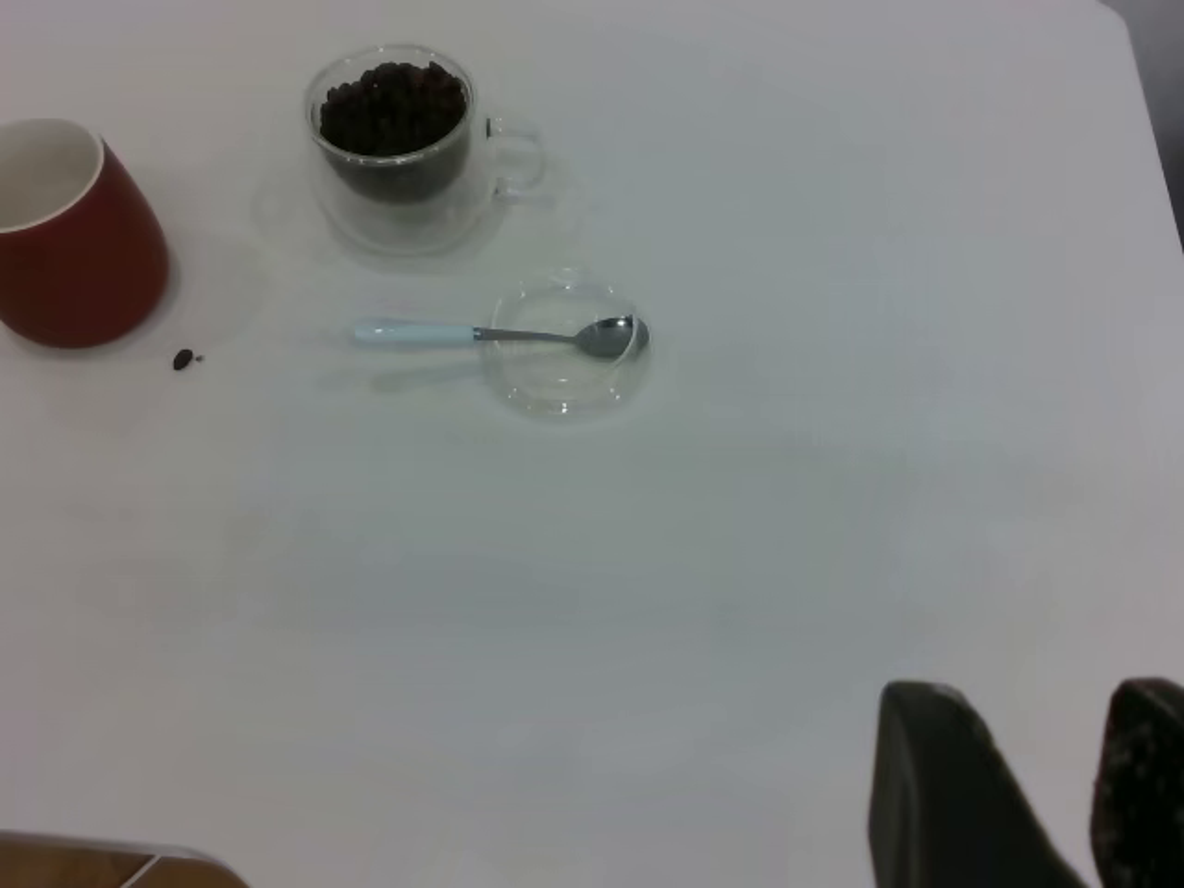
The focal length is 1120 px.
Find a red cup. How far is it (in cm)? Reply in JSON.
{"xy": [84, 254], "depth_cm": 53.7}
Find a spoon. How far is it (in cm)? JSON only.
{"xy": [602, 341], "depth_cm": 58.3}
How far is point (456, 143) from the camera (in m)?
0.562
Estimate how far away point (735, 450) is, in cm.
54.8
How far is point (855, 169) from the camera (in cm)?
64.3
